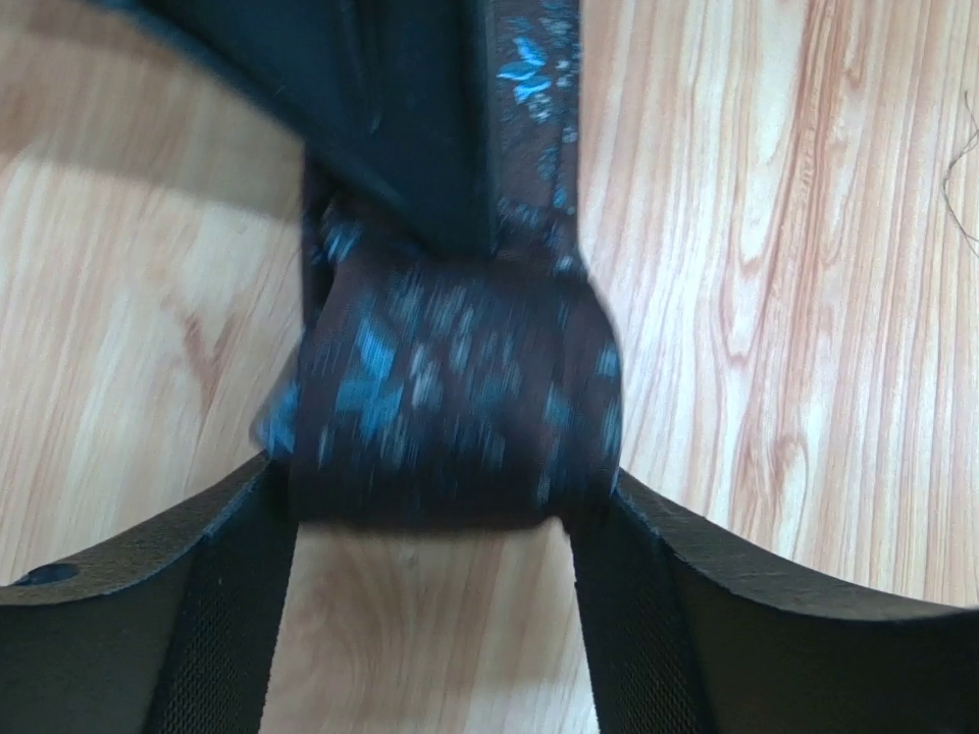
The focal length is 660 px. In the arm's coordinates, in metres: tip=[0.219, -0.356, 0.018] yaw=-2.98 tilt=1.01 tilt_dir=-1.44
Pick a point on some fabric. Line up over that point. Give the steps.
Fabric: pixel (443, 416)
Where the gripper would land: (433, 457)
Error right in the picture ≈ 0.000 m
Error up in the picture ≈ 0.007 m
Picture right, in the arm's axes = (cos(yaw), sin(yaw)) = (cos(-2.98), sin(-2.98)) = (-0.987, -0.161)
Picture up, in the arm's axes = (-sin(yaw), cos(yaw)) = (0.161, -0.987)
Move = error right * picture right + error up * picture up = 0.000 * (-0.987, -0.161) + 0.007 * (0.161, -0.987) = (0.001, -0.007) m
Target = tip + move = (0.219, -0.356) + (0.001, -0.007) = (0.220, -0.363) m
Length of the move = sqrt(0.001^2 + (-0.007)^2) = 0.007 m
Lined up already (within 0.02 m)? 0.007 < 0.02, so yes
